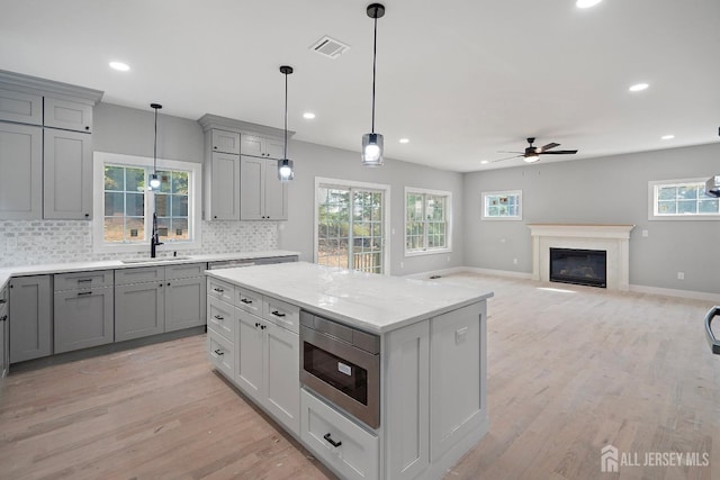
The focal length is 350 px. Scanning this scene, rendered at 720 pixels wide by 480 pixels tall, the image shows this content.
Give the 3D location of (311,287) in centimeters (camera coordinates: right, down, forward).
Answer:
(-33, 32, 240)

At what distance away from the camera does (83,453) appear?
2.09m

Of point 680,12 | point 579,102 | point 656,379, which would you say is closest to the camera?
point 680,12

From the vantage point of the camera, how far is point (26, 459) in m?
2.03

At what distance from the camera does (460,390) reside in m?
2.01

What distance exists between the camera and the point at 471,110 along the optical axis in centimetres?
434

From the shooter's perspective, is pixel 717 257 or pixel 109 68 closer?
pixel 109 68

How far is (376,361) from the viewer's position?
1569 millimetres

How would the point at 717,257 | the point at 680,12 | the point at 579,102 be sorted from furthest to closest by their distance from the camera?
the point at 717,257
the point at 579,102
the point at 680,12

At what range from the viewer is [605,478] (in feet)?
6.20

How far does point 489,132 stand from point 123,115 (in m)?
4.91

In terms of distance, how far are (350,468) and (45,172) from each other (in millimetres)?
3966

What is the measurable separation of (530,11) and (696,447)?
290 centimetres

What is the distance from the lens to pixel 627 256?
22.5ft

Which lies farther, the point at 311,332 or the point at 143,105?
the point at 143,105

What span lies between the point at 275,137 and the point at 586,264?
6.75 m

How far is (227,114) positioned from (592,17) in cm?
388

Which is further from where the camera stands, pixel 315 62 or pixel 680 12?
pixel 315 62

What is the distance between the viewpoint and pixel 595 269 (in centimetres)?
731

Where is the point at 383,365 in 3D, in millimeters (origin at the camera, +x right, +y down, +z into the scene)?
(103, 561, 1566)

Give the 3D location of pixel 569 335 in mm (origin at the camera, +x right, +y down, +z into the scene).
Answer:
(2502, 1140, 4199)

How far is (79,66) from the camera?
10.3 ft

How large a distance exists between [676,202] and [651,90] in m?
4.06
